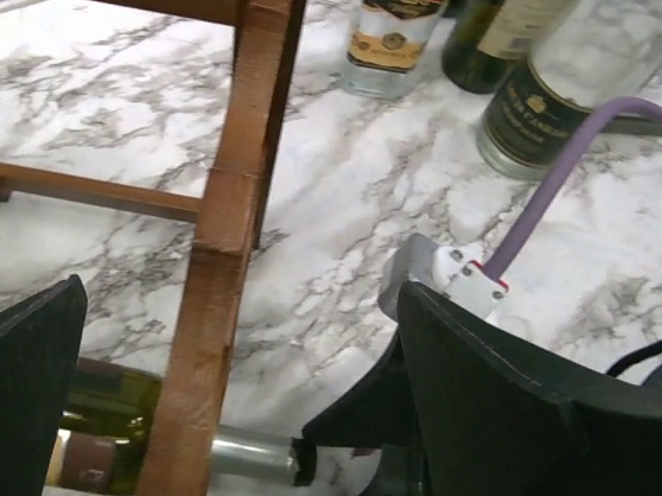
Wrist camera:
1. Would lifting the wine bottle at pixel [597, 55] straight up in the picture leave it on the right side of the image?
Yes
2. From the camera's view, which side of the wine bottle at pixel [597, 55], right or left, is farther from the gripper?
Right
